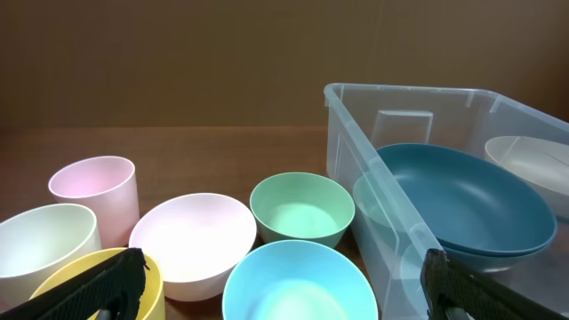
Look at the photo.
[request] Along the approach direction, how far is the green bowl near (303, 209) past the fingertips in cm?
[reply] About 24.4 centimeters.
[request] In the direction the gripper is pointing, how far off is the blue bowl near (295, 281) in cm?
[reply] About 12.8 centimeters.
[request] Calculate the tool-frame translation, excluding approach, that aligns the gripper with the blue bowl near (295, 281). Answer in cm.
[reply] 1.0 centimeters to the right, 15.5 centimeters down.
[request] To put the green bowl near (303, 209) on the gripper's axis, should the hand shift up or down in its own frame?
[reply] Down.
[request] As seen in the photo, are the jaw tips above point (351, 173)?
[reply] No.
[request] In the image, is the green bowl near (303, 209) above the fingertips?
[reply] Yes.
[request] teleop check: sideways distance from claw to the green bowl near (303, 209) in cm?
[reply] 2.4 centimeters to the right.
